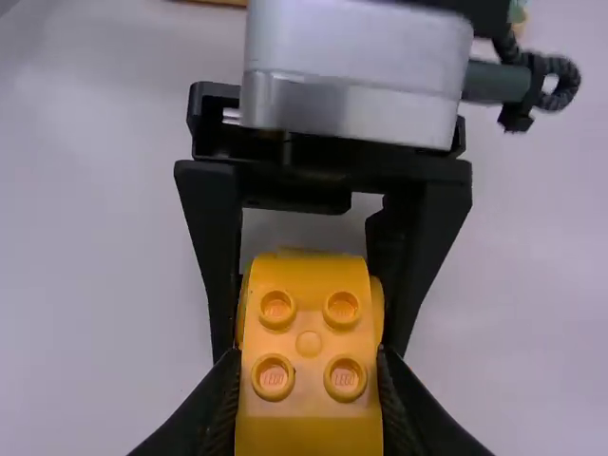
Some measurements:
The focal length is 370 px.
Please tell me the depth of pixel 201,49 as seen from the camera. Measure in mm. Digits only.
303
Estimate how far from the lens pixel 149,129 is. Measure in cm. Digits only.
23.9
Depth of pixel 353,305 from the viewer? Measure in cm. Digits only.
9.4
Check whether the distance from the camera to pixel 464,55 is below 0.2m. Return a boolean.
True
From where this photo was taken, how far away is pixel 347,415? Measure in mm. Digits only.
80
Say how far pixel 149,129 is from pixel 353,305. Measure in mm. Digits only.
203
